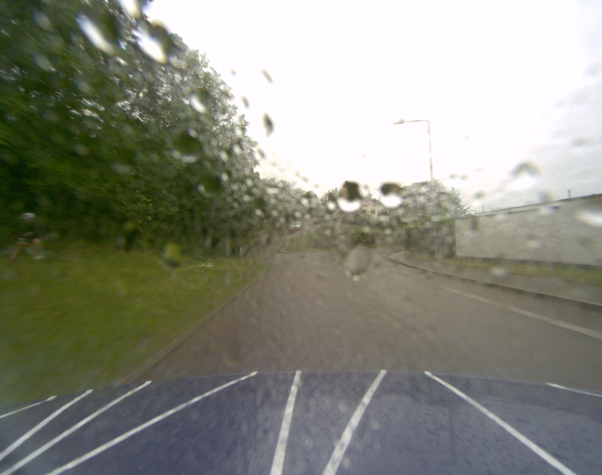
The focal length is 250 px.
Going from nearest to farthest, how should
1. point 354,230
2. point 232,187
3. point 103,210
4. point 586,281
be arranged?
point 586,281 → point 103,210 → point 232,187 → point 354,230

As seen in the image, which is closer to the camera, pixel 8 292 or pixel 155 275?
pixel 8 292

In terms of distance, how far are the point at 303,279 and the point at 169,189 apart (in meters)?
9.33

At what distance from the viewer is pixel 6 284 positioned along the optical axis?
4497 mm

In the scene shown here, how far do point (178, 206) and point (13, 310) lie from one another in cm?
1093

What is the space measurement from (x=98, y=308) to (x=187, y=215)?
10621 millimetres

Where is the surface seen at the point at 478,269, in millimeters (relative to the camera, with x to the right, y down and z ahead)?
(7462, 1342, 10555)

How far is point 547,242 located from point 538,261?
84 cm

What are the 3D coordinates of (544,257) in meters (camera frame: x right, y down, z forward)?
(9.27, 0.79, 9.59)

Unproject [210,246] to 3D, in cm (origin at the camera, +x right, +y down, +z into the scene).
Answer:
(-666, 68, 1831)

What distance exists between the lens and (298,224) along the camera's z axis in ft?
219

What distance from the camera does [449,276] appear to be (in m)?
9.81

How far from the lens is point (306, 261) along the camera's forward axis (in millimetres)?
22540

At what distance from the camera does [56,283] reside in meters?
5.25

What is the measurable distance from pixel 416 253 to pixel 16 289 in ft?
67.7

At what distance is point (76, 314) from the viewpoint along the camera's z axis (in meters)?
4.31

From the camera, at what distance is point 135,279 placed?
6.43 m

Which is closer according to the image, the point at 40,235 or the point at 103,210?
the point at 40,235

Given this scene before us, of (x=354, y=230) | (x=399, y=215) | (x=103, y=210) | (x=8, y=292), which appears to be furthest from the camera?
(x=399, y=215)

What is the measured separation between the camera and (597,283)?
6.38 metres

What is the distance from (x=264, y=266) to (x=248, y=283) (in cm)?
628

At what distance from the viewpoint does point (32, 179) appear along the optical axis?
32.0 ft

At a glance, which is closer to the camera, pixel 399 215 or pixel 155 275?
pixel 155 275
